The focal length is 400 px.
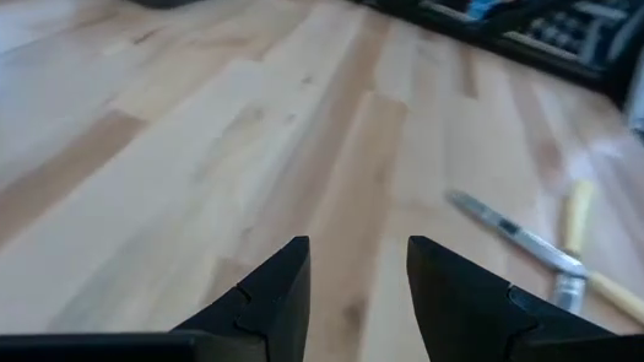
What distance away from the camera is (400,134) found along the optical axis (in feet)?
1.189

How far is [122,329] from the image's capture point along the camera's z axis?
0.171 m

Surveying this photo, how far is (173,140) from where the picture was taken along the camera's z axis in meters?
0.273

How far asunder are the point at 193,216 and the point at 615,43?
2.290ft

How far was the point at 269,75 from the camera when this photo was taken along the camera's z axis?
38.1 centimetres

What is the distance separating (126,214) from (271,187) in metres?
0.088

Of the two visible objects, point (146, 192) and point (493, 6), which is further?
point (493, 6)

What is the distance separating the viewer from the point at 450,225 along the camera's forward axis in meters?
0.284

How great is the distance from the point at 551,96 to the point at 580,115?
0.157 ft

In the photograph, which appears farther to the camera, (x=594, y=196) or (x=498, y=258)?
(x=594, y=196)

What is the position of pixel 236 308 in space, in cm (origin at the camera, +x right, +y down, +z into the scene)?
(-1.4, 2.1, 6.6)

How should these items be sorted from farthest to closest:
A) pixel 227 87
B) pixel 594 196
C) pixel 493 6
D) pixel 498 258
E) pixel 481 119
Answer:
pixel 493 6
pixel 481 119
pixel 594 196
pixel 227 87
pixel 498 258

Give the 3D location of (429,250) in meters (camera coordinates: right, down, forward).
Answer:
(0.026, 0.017, 0.095)

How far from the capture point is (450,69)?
0.528 metres

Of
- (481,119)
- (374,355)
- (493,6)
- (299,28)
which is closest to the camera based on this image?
(374,355)

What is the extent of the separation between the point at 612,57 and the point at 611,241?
444mm

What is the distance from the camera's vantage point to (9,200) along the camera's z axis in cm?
20.3

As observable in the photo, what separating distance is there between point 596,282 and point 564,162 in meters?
0.172

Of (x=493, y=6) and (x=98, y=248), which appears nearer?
(x=98, y=248)

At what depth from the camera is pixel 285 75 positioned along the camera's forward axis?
0.390 meters

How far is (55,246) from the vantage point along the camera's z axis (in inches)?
7.55

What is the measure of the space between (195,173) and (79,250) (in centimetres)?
8.2

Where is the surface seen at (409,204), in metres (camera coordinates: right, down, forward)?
(0.063, 0.017, 0.289)
